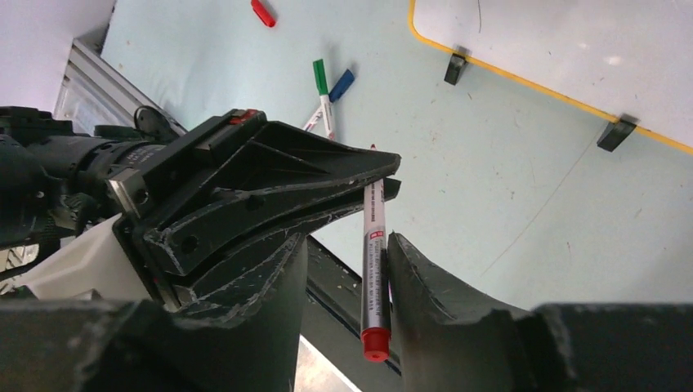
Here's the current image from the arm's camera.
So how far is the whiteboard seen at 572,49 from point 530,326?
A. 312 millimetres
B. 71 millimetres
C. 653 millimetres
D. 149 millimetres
A
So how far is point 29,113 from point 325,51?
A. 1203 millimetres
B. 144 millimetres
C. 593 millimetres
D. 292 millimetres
D
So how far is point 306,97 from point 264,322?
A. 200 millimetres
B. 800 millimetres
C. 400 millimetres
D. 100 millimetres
C
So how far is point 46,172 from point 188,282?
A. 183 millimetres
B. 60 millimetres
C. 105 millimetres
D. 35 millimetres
C
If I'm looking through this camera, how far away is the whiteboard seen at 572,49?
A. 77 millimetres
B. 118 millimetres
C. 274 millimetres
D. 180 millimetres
C
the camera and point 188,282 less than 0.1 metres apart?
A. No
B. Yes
A
